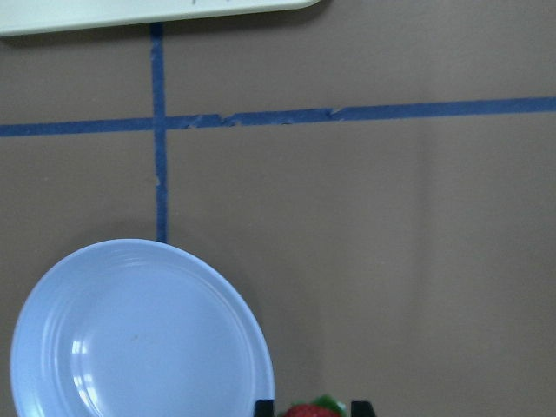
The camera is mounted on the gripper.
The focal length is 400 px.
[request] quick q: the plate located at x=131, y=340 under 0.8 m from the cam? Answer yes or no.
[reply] Yes
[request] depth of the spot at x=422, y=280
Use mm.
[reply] Approx. 281 mm
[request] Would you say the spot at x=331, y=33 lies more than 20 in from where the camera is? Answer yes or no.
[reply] No
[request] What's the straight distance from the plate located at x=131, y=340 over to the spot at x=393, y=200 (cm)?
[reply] Approx. 22.5 cm
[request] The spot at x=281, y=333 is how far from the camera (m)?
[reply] Approx. 0.296 m
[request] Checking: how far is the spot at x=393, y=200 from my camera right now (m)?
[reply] Approx. 0.283 m
